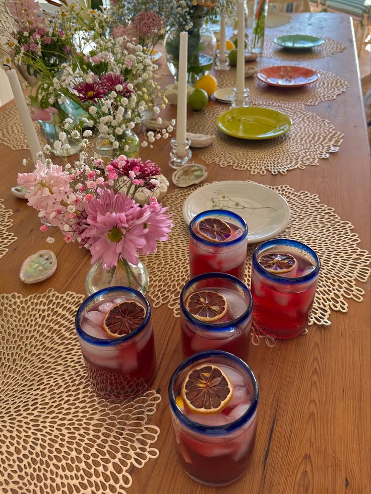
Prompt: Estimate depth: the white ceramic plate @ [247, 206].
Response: 117 cm from the camera.

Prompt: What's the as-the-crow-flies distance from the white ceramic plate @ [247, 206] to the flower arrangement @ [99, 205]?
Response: Roughly 42 cm in a straight line.

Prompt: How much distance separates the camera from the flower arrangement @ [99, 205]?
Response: Estimated at 82 cm.

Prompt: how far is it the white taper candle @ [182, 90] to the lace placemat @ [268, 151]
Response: That's roughly 27 cm.

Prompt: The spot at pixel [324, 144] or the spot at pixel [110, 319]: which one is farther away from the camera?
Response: The spot at pixel [324, 144], it's more distant.

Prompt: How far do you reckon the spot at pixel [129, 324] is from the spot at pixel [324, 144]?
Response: They're about 75 cm apart.

